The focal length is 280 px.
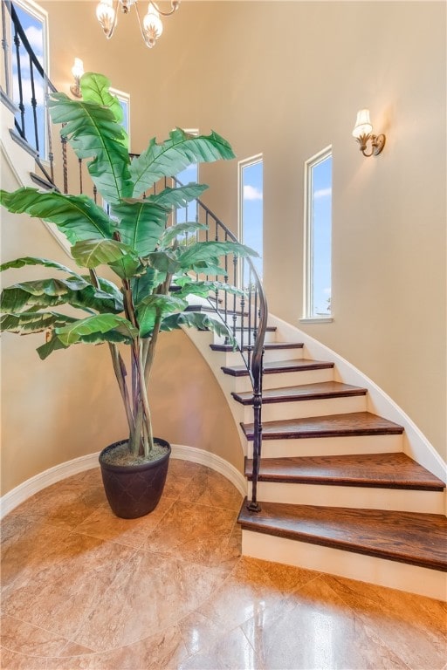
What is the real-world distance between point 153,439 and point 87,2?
5.28m

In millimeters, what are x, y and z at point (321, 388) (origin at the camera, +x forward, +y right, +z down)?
(2410, 842, 461)

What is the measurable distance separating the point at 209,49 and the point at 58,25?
193 centimetres

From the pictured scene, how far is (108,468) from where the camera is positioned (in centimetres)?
188

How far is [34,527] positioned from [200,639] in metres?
1.34

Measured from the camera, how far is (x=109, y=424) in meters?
2.69

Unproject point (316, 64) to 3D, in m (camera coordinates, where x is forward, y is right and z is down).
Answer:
(2.90, 0.96, -2.79)

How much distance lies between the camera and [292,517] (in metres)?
1.65

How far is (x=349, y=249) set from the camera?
102 inches

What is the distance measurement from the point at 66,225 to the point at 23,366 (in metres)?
1.24

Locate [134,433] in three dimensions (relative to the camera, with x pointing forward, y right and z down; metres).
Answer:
(2.03, -0.65, 0.71)

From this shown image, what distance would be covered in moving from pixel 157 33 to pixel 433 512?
4.09 m

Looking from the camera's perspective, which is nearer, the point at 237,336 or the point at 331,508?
the point at 331,508

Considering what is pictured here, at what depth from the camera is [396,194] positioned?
2074 mm

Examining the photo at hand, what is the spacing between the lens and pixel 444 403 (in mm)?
1718

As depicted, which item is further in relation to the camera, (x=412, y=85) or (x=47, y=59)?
(x=47, y=59)

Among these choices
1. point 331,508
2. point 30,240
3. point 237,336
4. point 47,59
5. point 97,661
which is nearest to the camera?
point 97,661

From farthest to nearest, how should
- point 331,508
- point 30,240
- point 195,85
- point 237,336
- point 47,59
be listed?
point 195,85, point 47,59, point 237,336, point 30,240, point 331,508

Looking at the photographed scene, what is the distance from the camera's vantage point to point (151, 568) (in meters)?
1.56

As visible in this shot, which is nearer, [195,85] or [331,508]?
[331,508]

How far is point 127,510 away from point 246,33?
18.0ft

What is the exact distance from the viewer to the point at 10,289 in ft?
4.94

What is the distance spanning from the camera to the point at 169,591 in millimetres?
1417
